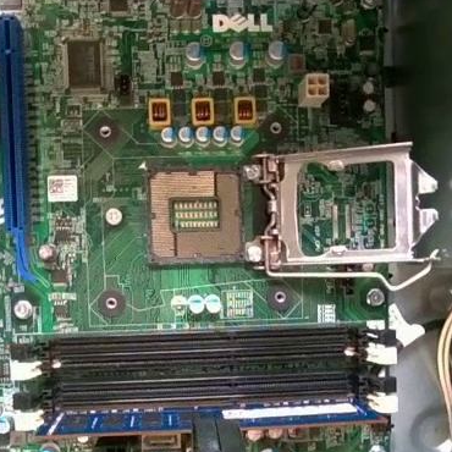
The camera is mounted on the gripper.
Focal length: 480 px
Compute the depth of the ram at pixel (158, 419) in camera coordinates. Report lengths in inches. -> 7.6 inches
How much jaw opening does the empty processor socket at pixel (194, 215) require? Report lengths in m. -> 0.039 metres
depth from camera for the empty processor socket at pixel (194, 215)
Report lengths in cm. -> 21.2 centimetres
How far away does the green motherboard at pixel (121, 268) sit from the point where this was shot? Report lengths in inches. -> 8.4 inches
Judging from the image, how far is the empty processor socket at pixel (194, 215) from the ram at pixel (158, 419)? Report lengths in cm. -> 8.8 centimetres
